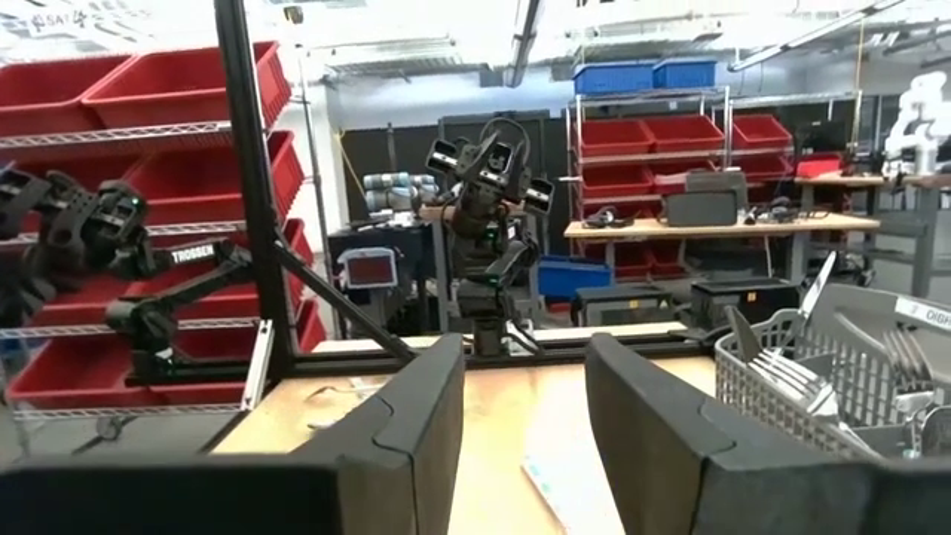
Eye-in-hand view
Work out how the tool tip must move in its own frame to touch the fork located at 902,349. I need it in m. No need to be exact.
Shift 0.32m to the right, 0.13m down and 0.23m forward.
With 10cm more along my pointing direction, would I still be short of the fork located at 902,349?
yes
